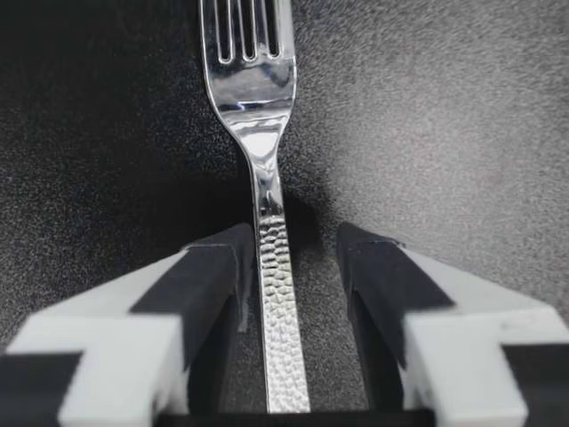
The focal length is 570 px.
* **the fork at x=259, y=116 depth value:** 15.1 centimeters
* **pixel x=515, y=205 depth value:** 17.7 centimeters
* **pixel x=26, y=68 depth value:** 14.1 centimeters
